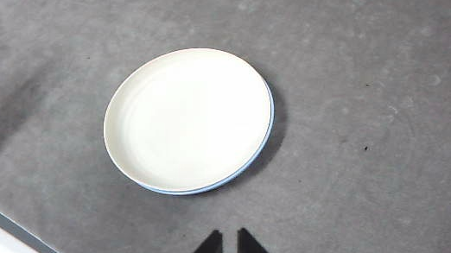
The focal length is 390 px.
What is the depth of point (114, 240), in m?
0.435
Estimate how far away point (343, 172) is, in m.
0.412
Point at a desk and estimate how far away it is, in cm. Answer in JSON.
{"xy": [377, 160], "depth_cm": 41.1}
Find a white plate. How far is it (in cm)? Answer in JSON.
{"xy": [188, 118], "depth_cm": 48.7}
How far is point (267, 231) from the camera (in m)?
0.397
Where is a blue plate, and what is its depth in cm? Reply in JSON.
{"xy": [269, 128], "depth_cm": 42.9}
